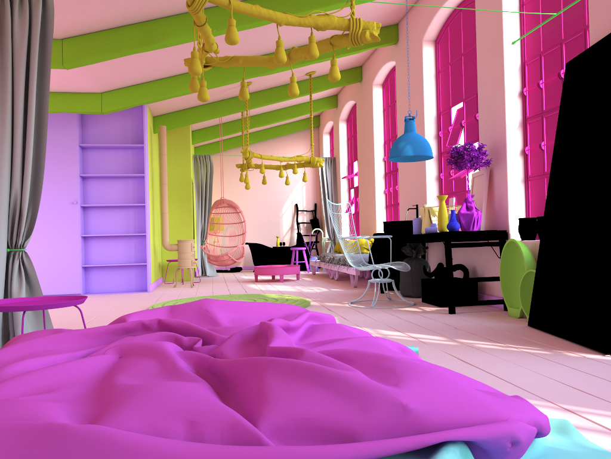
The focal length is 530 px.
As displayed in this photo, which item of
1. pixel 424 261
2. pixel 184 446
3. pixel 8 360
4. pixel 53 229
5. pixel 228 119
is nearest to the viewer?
pixel 184 446

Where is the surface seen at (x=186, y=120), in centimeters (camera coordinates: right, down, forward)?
(-219, -211, 972)

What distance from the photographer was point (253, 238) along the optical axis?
556 inches

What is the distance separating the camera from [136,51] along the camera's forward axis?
573cm

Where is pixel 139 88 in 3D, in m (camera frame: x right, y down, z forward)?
(-2.38, -2.11, 7.62)

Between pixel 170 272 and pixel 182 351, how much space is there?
29.7 feet

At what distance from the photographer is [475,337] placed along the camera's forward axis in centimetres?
401

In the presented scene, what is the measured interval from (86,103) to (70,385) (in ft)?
22.4

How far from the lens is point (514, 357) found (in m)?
3.33

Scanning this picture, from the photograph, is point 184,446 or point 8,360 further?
point 8,360

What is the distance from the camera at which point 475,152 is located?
17.7 ft

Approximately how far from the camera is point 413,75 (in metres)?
7.77

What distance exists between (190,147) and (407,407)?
9.94 metres

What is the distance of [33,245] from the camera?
8074mm

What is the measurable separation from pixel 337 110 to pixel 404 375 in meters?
11.4

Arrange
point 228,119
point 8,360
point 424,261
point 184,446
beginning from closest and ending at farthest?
1. point 184,446
2. point 8,360
3. point 424,261
4. point 228,119

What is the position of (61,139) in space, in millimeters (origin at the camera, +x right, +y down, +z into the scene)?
(-3758, -1479, 8157)

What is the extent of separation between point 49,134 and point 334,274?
5.32 metres

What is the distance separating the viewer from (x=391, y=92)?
30.7 ft

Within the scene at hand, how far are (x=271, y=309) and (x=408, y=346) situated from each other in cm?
146

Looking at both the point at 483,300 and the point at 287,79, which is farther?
the point at 287,79

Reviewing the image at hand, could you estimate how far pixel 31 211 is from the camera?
154 inches

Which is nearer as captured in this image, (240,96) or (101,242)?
(240,96)
